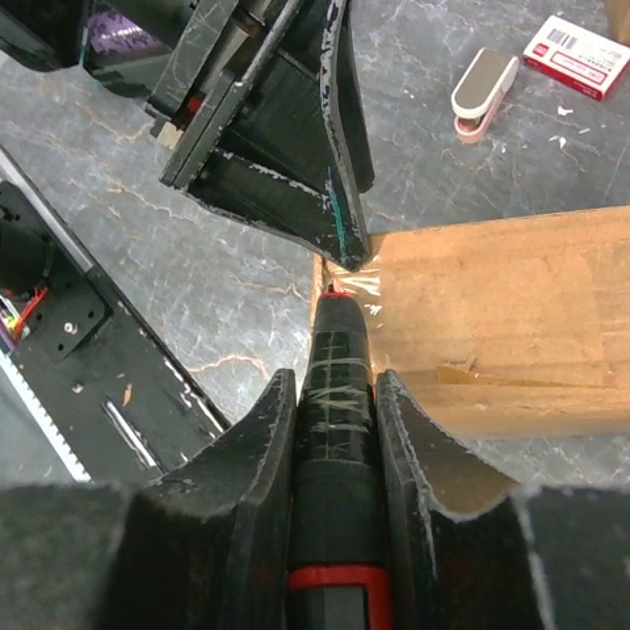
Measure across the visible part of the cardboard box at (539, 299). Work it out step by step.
Actual span ~ 8.6 cm
Opposite edges: (530, 217), (556, 433)
Span in the image = sqrt((556 - 530)**2 + (433 - 217)**2) = 218 px
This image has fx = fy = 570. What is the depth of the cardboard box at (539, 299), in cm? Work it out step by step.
Distance = focal length * actual span / span in the image = 570 * 8.6 / 218 = 22.5 cm
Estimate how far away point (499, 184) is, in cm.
42.6
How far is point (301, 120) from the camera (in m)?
0.200
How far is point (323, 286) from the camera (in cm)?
24.0
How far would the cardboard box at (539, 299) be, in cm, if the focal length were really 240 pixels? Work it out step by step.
Distance = focal length * actual span / span in the image = 240 * 8.6 / 218 = 9.5 cm
